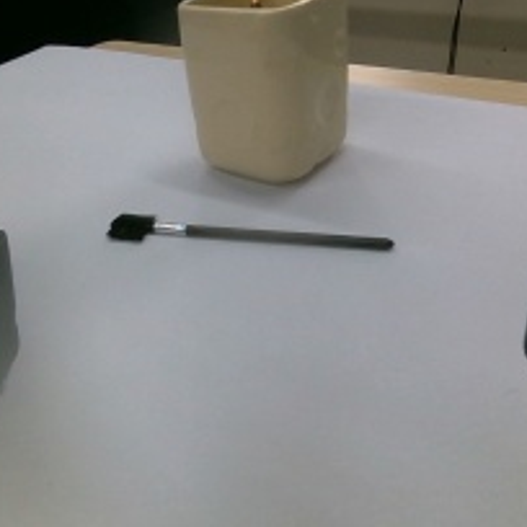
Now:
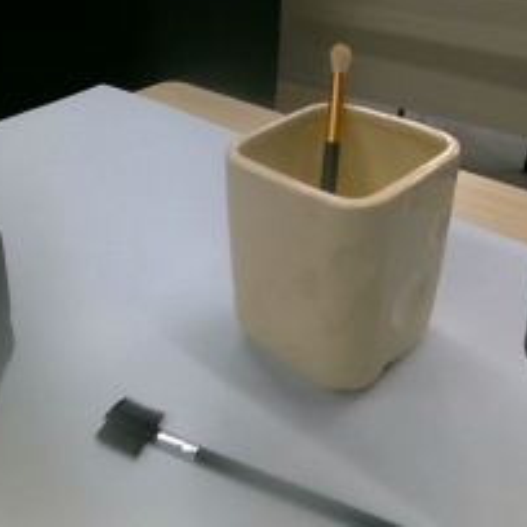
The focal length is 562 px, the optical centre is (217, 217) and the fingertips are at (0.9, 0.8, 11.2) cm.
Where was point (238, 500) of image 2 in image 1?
[224, 250]
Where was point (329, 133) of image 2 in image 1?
out of view
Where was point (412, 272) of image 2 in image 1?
[325, 76]
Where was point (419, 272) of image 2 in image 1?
[331, 77]
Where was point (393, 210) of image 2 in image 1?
[303, 16]
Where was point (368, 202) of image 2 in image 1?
[285, 8]
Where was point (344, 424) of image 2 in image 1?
[292, 201]
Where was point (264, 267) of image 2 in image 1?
[217, 90]
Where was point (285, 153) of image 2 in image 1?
[223, 4]
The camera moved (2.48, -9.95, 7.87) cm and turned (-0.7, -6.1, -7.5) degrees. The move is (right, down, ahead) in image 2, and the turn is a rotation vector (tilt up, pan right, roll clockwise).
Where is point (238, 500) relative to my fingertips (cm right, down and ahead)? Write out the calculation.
Same point in image 1: (224, 250)
Lens distortion: small
Without the rotation = (224, 250) rotated by (0.7, 6.1, 7.5) degrees = (280, 248)
Disparity in y = 248 - 500 = -252 px
Pixels from centre = 248 - 217 = 31 px
Depth = (focal length * move down - pixels from centre * move ahead) / disparity = (562 * (-9.95) - 31 * 7.87) / (-252) = (-5591.9 - 243.97) / (-252) = -5835.87 / (-252) = 23.2 cm
Right of the camera = (x - centre x) * depth / focal length = (238 - 217) * 23.2 / 562 = 0.9 cm
Down from the camera = (y - centre y) * depth / focal length = (500 - 217) * 23.2 / 562 = 11.7 cm
From the fingertips = (right, down, depth) - fingertips = (0.9, 11.7, 23.2) - (0.9, 0.8, 11.2) = (0.0, 10.9, 12.0) cm
Is that point where the fingertips would close? no
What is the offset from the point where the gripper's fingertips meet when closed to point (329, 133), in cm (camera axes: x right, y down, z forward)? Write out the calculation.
Same point in image 1: out of view, so can't triangulate
Estimated depth ~ 27.3 cm
Right of the camera = (x - centre x) * depth / focal length = (329 - 217) * 27.3 / 562 = 5.4 cm
Down from the camera = (y - centre y) * depth / focal length = (133 - 217) * 27.3 / 562 = -4.1 cm
From the fingertips = (right, down, depth) - fingertips = (5.4, -4.1, 27.3) - (0.9, 0.8, 11.2) = (4.5, -4.9, 16.1) cm
Is that point where the fingertips would close? no
